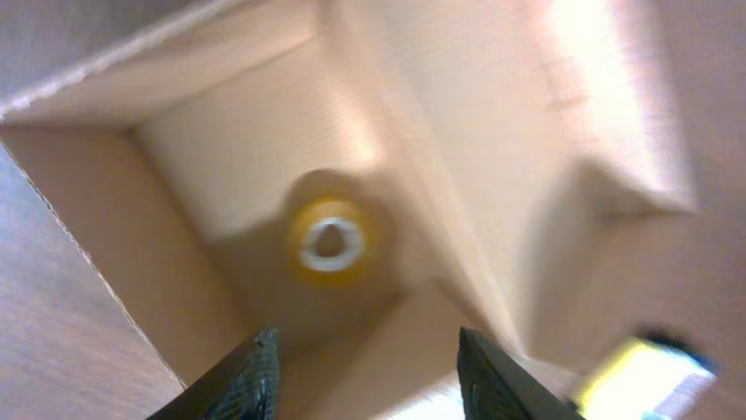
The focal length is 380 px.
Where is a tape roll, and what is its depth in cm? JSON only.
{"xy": [330, 231], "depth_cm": 25.4}
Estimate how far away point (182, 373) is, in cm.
16.2
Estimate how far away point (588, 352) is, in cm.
16.8
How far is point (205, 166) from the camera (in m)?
0.239
